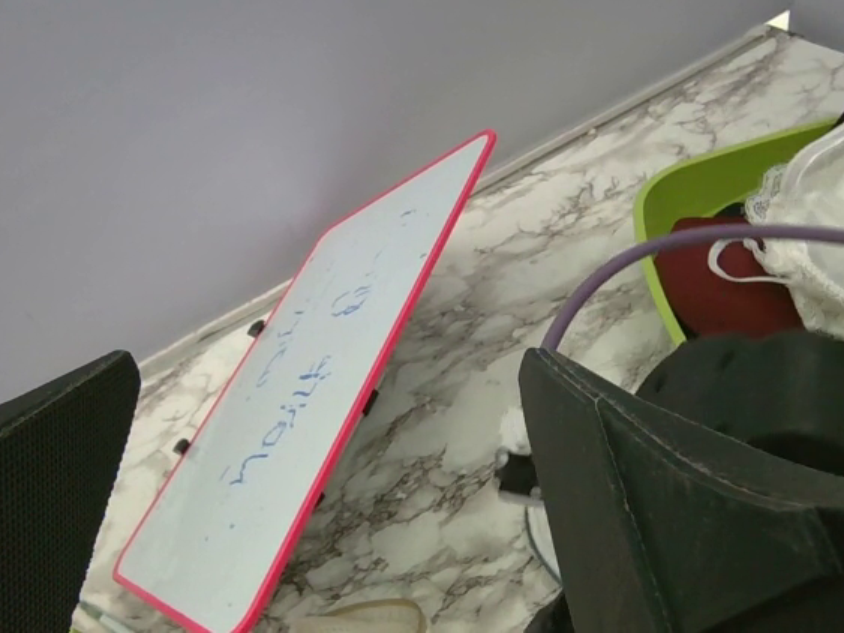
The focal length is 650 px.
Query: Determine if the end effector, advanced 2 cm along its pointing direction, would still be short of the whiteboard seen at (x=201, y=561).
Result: yep
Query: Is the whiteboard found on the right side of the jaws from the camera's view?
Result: nope
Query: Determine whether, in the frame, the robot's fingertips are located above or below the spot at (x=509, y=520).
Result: above
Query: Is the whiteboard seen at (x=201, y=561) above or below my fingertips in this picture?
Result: below
